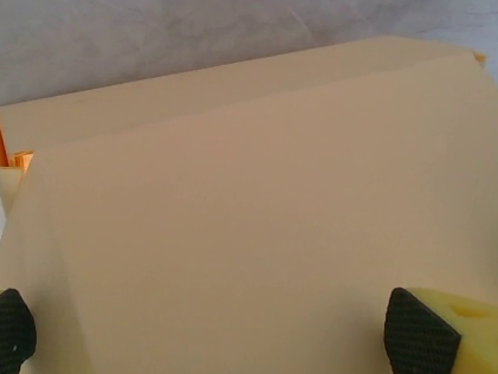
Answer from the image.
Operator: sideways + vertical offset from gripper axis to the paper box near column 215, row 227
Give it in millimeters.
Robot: right: 3 mm, up: 12 mm
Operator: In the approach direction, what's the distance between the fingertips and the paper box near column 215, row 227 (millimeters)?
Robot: 12 mm
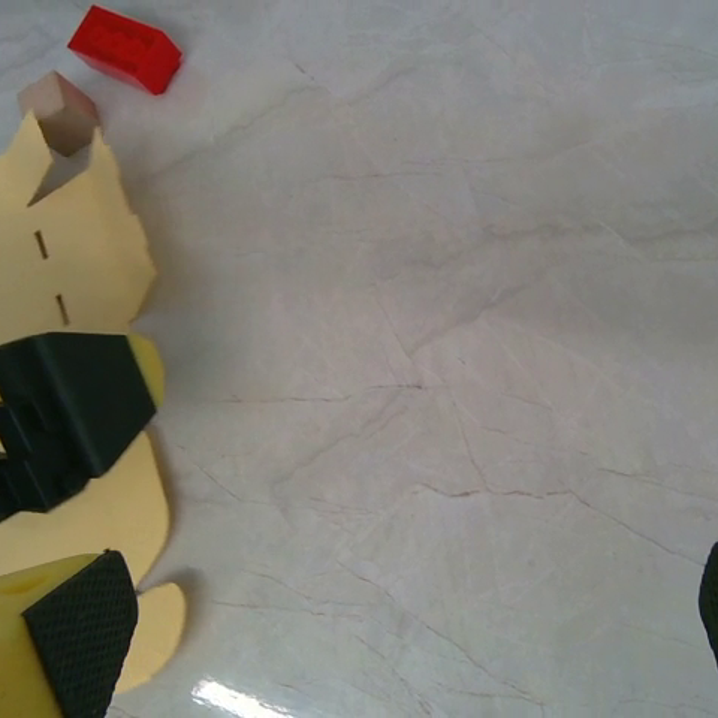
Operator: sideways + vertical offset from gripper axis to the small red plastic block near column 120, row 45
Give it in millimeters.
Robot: left: 175 mm, up: 88 mm
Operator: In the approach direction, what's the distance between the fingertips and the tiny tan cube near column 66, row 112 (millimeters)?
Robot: 304 mm
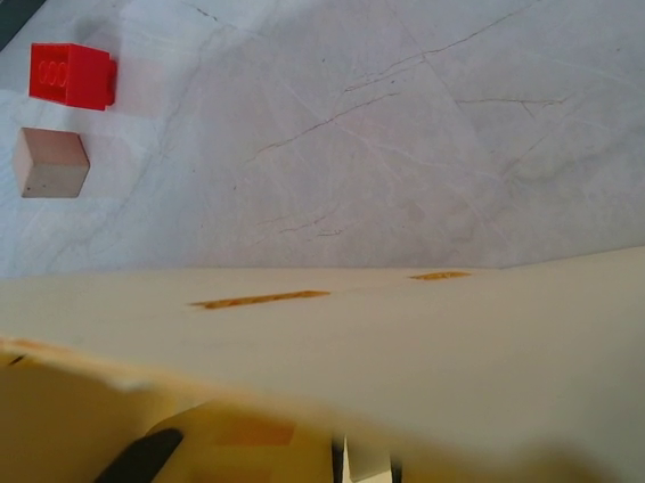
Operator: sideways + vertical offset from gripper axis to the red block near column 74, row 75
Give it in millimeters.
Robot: left: 149 mm, up: 34 mm
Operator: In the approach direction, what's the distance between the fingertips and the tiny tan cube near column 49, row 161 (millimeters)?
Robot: 172 mm
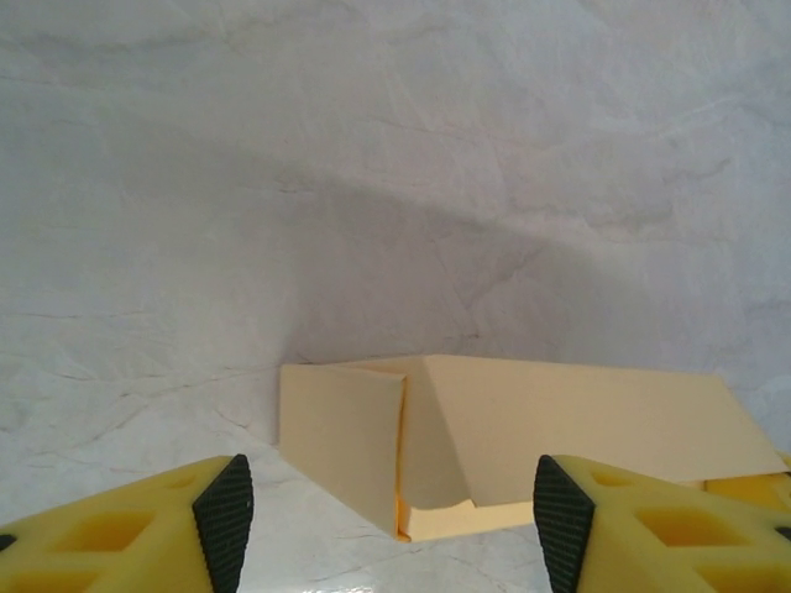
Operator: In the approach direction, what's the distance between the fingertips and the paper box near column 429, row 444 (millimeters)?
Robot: 30 mm
